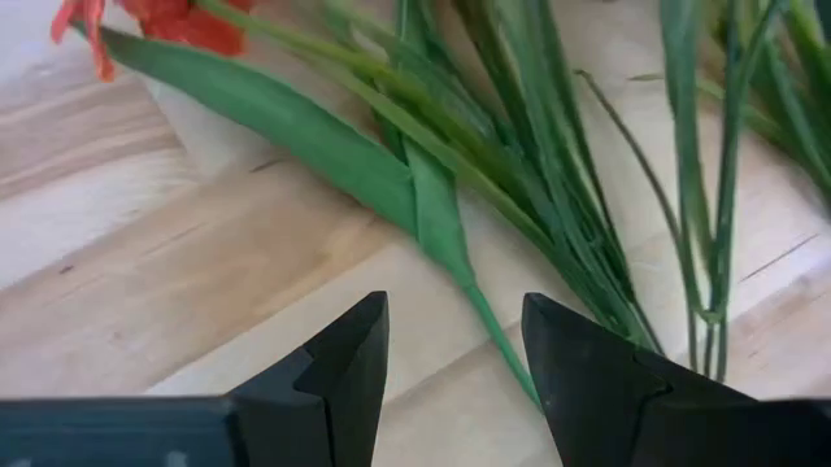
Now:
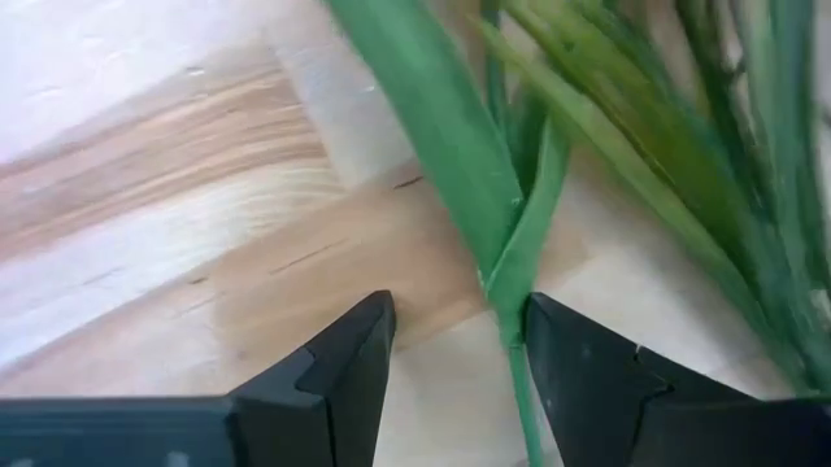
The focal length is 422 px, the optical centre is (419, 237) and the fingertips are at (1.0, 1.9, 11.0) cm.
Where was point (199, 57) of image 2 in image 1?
[45, 59]
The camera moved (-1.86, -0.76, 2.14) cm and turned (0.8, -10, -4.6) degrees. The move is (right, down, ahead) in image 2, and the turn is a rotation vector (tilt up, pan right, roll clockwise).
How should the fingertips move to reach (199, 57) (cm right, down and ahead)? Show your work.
Same point in image 1: (45, 59)
Lens distortion: small
With the camera's turn undone = (45, 59) rotated by (-0.8, 10, 4.6) degrees = (174, 64)
Parallax in x = 174 − 199 = -25 px
Pixels from centre = 174 − 419 = -245 px
Depth = (focal length × move right − pixels from centre × move ahead) / parallax = (422 × (-1.86) − (-245) × 2.14) / (-25) = (-784.92 − (-524.3)) / (-25) = -260.62 / (-25) = 10.4 cm
Right of the camera = (x − centre x) × depth / focal length = (199 − 419) × 10.4 / 422 = -5.4 cm
Down from the camera = (y − centre y) × depth / focal length = (57 − 237) × 10.4 / 422 = -4.4 cm
From the fingertips = (right, down, depth) − fingertips = (-5.4, -4.4, 10.4) − (1.0, 1.9, 11.0) = (-6.4, -6.3, -0.6) cm
Between the fingers? no
